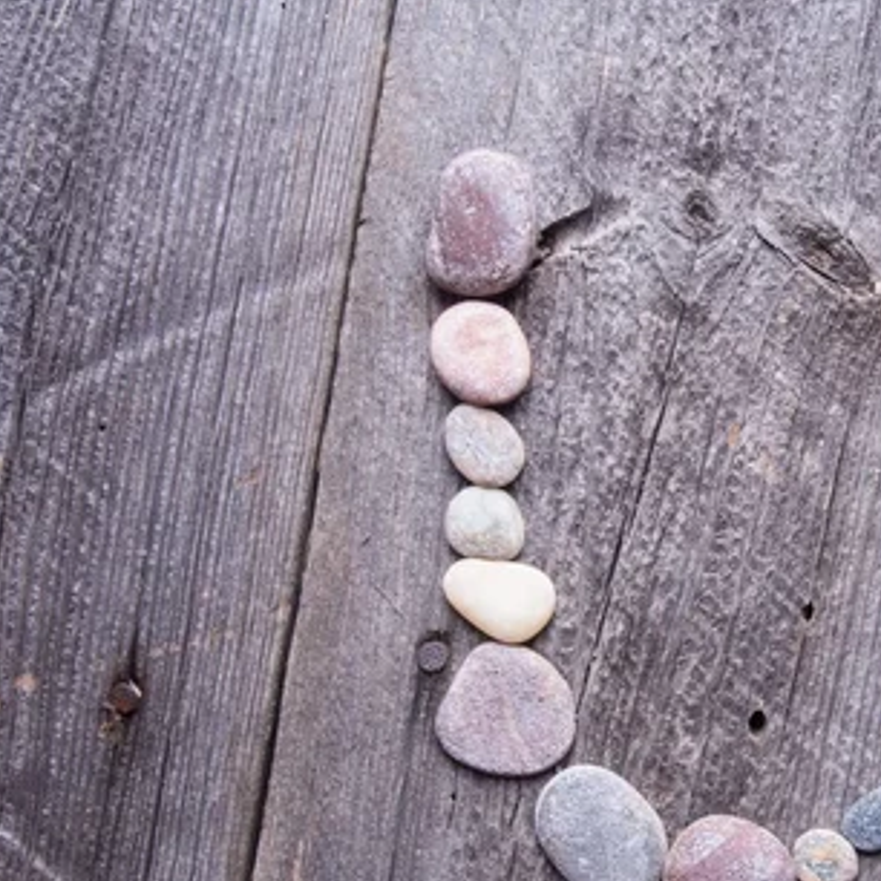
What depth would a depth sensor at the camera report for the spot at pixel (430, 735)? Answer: About 31.3 inches.
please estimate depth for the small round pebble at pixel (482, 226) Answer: About 30.8 inches.
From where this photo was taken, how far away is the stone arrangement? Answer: About 31.0 inches.
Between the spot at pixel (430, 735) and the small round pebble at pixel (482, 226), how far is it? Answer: About 6.0 inches.
